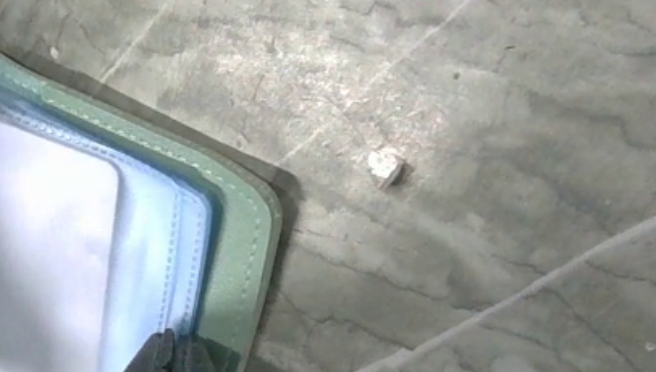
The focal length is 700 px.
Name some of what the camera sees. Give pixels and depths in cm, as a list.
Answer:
- pale whitish card (29, 266): 15.0 cm

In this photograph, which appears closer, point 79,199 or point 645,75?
point 645,75

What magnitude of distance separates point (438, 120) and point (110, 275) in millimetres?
75

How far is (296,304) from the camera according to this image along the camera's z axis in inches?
5.25

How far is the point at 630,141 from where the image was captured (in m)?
0.101

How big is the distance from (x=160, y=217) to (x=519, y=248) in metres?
0.065

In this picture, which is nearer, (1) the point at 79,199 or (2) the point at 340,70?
(2) the point at 340,70

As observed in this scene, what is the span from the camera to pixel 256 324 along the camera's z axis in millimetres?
137

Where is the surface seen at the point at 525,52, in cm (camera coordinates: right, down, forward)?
(2.6, -1.8, 10.4)

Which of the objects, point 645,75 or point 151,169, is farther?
point 151,169

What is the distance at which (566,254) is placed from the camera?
10.9 cm

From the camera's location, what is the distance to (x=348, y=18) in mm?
113

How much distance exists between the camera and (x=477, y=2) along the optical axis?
0.104m

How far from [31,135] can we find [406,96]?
7.8 cm

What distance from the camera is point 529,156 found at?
0.352 feet

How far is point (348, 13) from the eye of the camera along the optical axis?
11.3 centimetres

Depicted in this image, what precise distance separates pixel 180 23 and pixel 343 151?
3.8 cm

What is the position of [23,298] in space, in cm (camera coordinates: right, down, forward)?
(-7.1, 2.6, 15.4)
